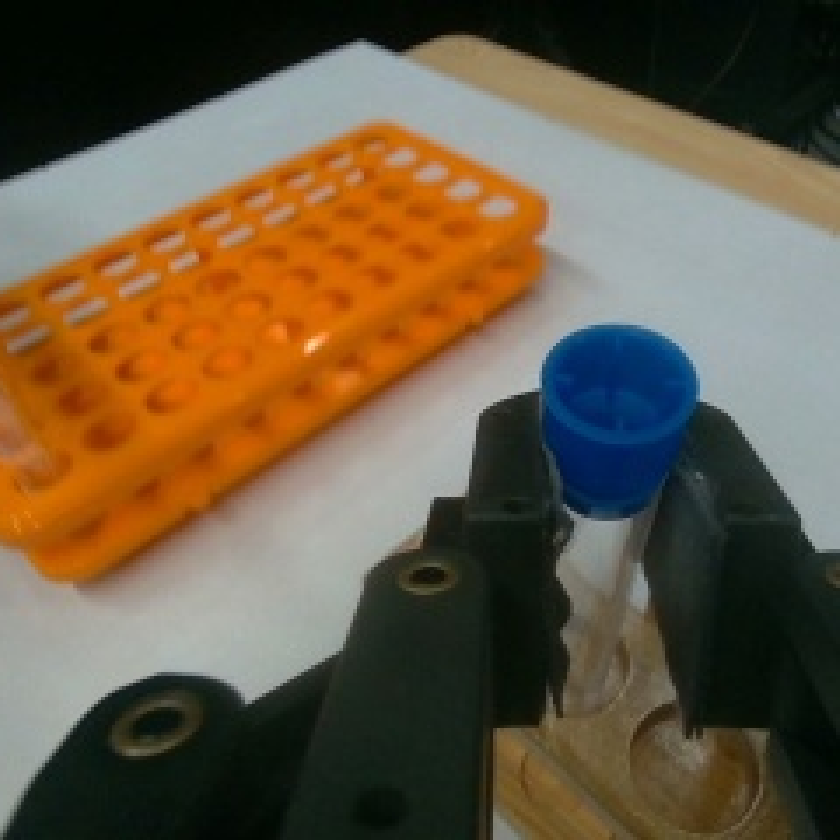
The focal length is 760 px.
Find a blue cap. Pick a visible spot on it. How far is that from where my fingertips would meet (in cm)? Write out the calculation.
Where the fingertips would meet: pixel (584, 463), depth ≈ 11.2 cm
Blue cap: pixel (621, 383), depth ≈ 7.2 cm
Forward = object depth − fingertip depth = 7.2 − 11.2 = -4.0 cm
Right of the fingertips ≈ 0.0 cm
Down from the fingertips ≈ -1.0 cm
Total distance = √(forward² + right² + down²) = √((-4.0)² + 0.0² + (-1.0)²) = 4.1 cm
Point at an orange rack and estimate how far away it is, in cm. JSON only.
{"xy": [194, 344], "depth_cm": 28.7}
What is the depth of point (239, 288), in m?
0.298
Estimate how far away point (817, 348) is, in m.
0.333
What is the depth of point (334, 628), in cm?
25.1
